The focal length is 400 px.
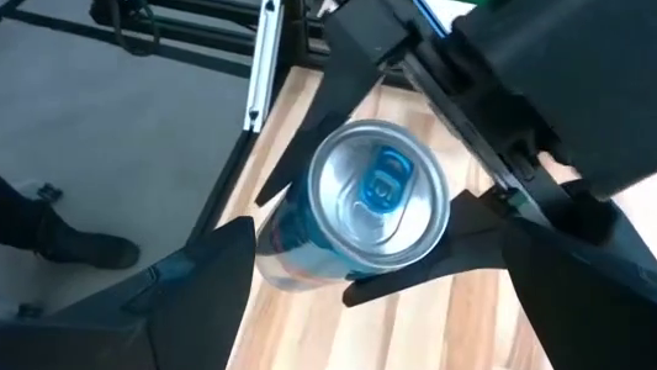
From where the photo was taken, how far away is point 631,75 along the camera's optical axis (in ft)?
0.30

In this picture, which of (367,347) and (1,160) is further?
(1,160)

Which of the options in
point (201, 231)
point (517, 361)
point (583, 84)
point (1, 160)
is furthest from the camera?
point (1, 160)

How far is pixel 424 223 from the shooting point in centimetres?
13.3

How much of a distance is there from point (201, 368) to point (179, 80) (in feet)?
5.75

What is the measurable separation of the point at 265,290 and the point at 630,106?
0.33 m

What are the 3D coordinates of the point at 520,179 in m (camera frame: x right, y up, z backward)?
(0.073, 0.002, -0.149)

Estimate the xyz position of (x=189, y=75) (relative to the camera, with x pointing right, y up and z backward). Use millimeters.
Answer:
(-571, 450, -1678)

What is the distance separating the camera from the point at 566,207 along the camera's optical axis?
0.15 m

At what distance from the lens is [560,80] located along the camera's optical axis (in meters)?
0.10

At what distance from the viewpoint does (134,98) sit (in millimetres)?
1623

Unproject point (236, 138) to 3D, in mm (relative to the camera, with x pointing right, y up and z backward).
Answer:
(-103, 52, -458)

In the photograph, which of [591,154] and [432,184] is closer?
[591,154]

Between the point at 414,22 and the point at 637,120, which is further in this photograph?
the point at 414,22

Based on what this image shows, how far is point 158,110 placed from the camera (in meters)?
1.59

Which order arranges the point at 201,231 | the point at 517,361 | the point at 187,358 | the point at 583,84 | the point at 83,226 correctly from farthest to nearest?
the point at 83,226 → the point at 201,231 → the point at 517,361 → the point at 583,84 → the point at 187,358

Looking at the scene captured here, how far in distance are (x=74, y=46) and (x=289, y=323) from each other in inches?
75.04

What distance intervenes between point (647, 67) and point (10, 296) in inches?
60.87

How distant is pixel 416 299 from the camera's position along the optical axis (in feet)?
1.20

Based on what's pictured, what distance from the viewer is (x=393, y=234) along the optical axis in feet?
0.43

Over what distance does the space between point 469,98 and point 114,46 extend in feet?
6.51

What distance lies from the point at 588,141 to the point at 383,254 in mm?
66

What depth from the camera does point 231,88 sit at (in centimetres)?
164.1
